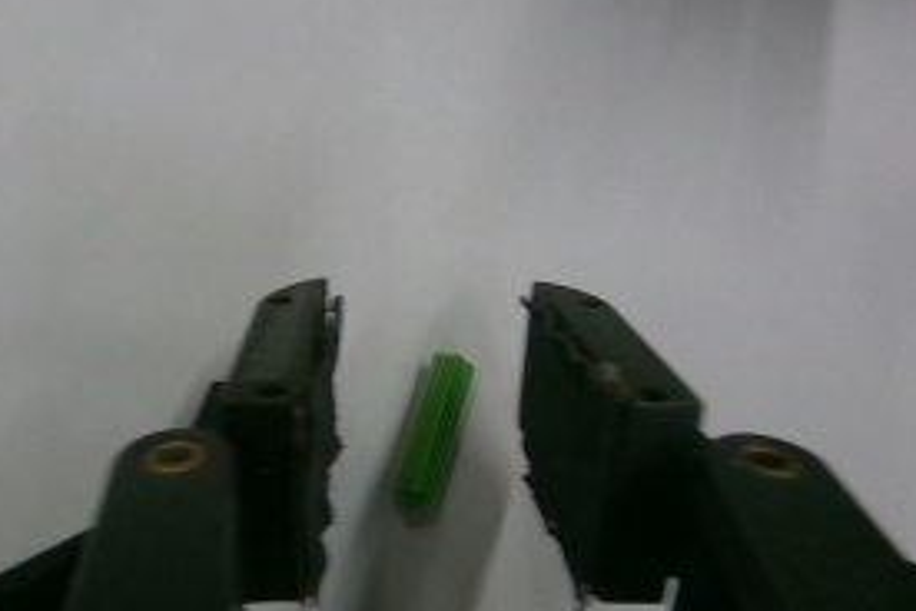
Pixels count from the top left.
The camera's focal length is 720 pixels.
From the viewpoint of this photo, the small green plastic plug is 11 cm away.
